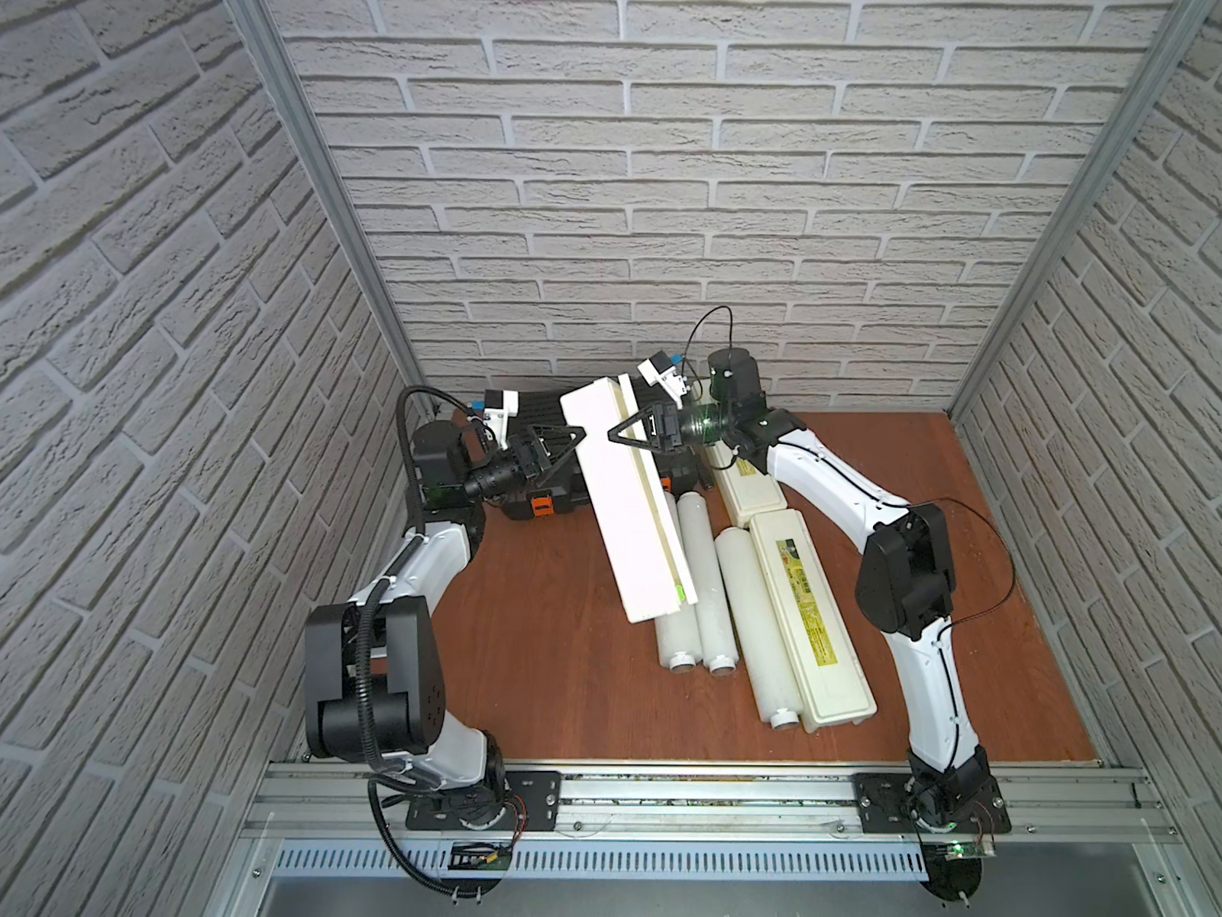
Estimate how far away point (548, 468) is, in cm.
72.9
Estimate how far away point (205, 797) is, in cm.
67.1
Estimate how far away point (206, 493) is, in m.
0.659
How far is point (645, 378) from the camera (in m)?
0.800
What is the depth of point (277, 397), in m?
0.778
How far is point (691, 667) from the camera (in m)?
0.841
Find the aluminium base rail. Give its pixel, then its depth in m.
(641, 807), 0.769 m
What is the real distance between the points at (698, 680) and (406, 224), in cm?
90.3
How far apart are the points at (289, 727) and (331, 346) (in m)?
0.592
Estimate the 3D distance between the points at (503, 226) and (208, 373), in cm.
49.6
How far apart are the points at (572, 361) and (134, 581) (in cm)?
78.0
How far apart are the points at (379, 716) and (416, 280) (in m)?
0.834
